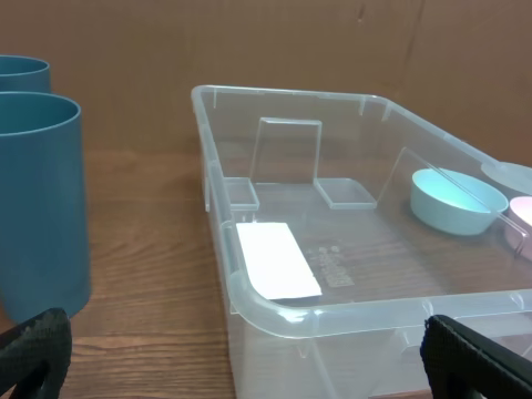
my fingertips and the container at 313,156: how far apart in centimetres?
43.3
Looking at this frame, how far are the fingertips from the blue cup at 2,136 in centimetres?
18.0
Should the jaws be shifted right to match up with the small round bowl at 459,215?
yes
